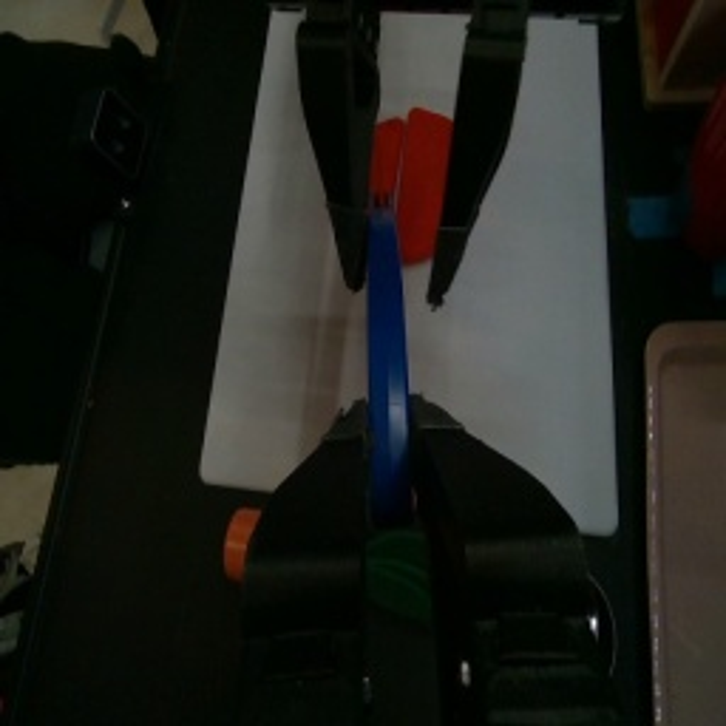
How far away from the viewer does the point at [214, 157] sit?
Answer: 37.7 centimeters
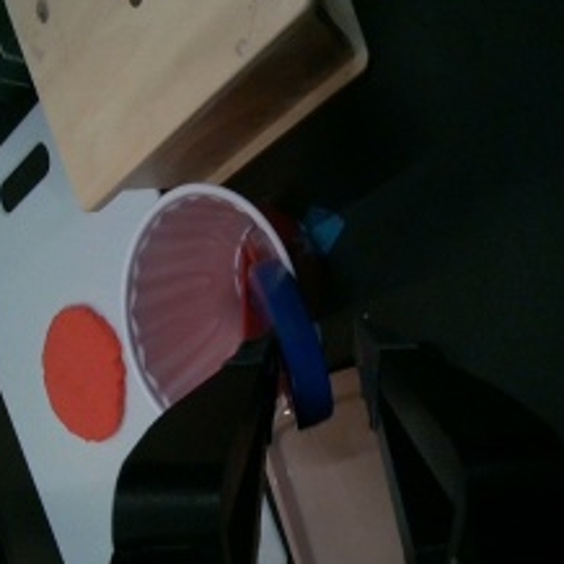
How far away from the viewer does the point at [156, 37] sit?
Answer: 18.6 centimeters
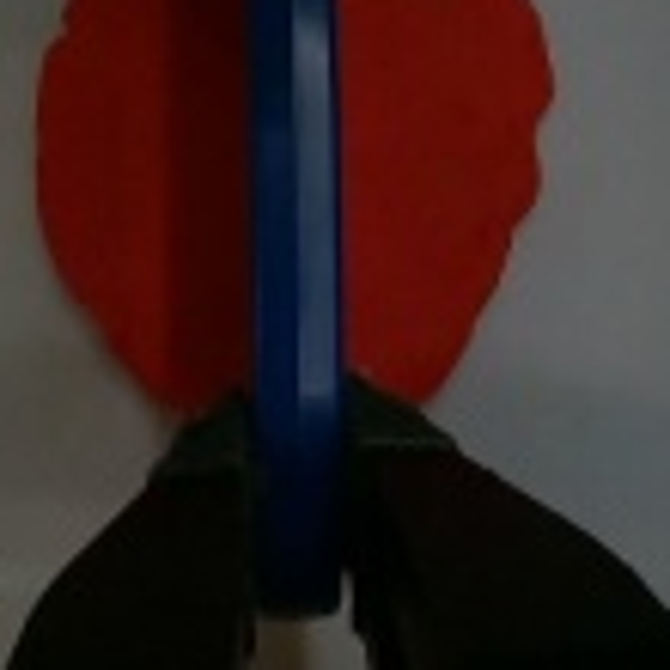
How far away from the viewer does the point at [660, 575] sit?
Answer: 18.9 centimeters
